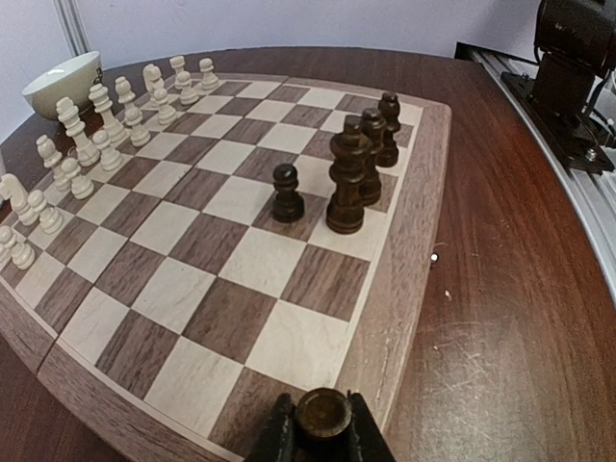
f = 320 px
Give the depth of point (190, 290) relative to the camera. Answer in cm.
Point (190, 290) sits about 13.1 centimeters away.
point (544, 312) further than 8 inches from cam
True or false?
False.
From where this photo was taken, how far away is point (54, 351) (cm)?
Roughly 10.8 centimeters.
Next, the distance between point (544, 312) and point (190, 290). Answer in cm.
I'd say 17.8 centimeters.
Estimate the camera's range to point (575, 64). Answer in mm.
208 millimeters from the camera.
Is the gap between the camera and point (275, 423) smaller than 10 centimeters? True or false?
True.
